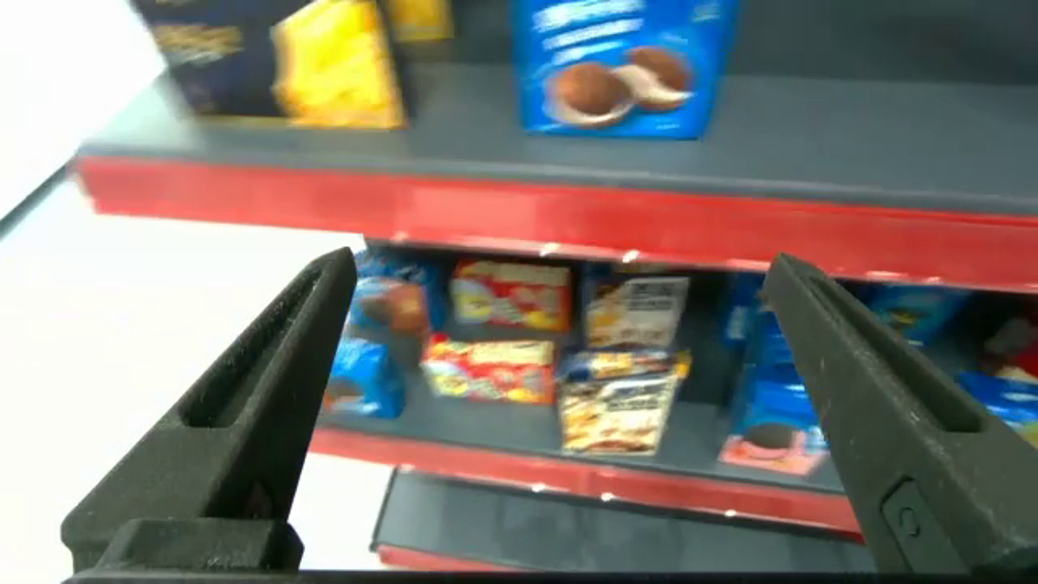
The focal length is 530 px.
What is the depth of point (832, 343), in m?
0.100
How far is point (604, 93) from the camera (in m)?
0.288
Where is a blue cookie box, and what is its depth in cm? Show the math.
Location: (686, 26)
Edges: (518, 68), (722, 68)
Apparent span = 722 - 518 = 204 px
Actual span ≈ 10.5 cm
Distance from the camera = focal length × actual span / apparent span = 530 × 10.5 / 204 = 27.3 cm
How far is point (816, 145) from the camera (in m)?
0.293
